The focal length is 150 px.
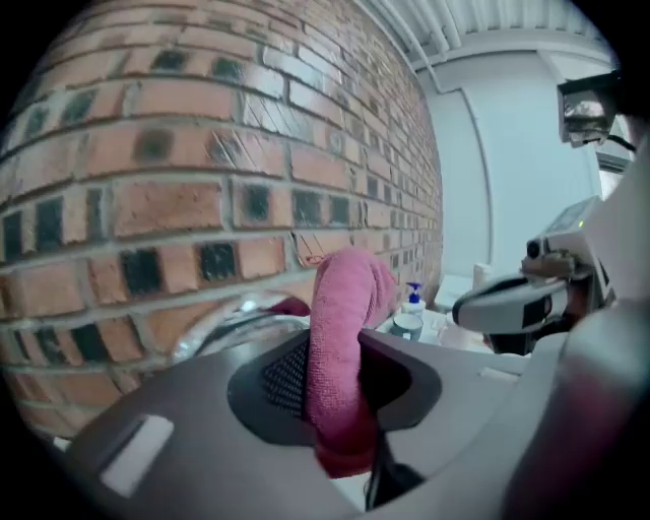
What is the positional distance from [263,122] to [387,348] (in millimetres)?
253

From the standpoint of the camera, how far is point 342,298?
0.307 feet

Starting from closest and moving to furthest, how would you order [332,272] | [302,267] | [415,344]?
[415,344]
[332,272]
[302,267]

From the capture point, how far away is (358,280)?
0.334ft

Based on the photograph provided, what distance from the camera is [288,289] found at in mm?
204

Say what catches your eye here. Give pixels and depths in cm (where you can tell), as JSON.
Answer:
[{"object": "pink cloth", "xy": [344, 304]}, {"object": "chrome faucet", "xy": [233, 317], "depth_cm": 8.0}, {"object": "brick wall", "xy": [153, 153]}]

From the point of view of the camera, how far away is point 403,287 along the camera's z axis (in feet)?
1.68

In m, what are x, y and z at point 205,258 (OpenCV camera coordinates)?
(-0.124, 0.001, 0.133)

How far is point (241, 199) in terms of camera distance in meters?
0.15

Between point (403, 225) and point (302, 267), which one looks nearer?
point (302, 267)

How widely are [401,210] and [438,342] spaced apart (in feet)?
1.29

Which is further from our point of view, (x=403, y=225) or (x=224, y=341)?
(x=403, y=225)

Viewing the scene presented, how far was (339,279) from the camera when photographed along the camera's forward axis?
0.331 ft

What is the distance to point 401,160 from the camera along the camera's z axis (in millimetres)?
422

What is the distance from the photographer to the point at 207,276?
0.444 ft

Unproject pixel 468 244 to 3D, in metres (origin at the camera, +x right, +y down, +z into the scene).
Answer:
(1.122, -0.104, 0.960)

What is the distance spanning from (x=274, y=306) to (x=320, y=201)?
6.81 inches

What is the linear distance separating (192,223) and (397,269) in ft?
1.60
